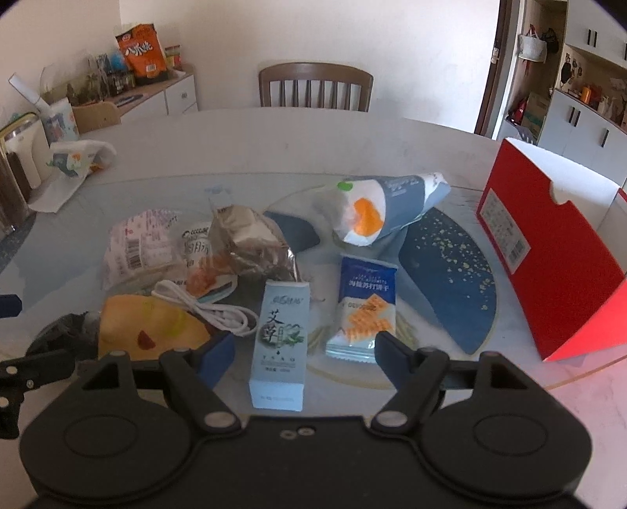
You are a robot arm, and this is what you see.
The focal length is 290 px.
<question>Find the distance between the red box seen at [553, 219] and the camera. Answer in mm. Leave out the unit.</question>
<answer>176</answer>
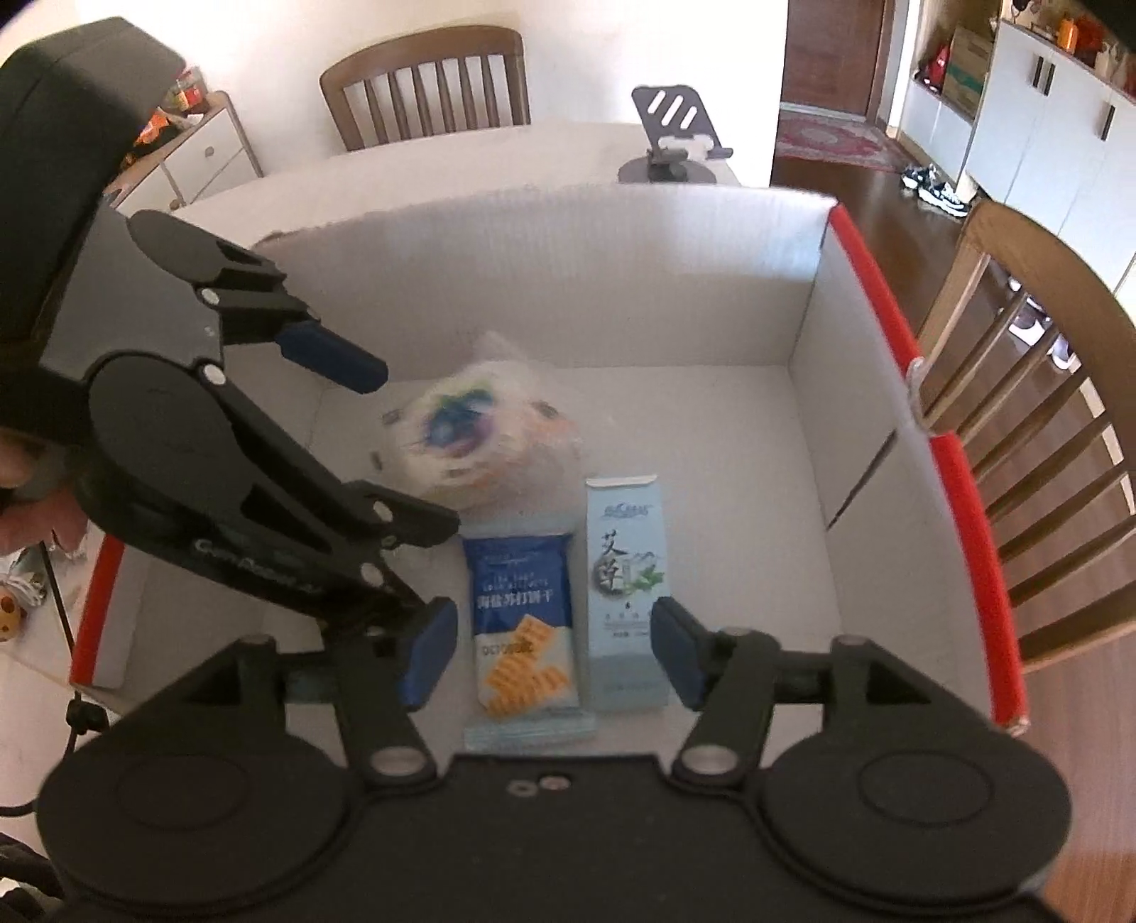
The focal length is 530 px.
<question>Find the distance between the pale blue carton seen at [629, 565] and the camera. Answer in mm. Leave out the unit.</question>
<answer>191</answer>
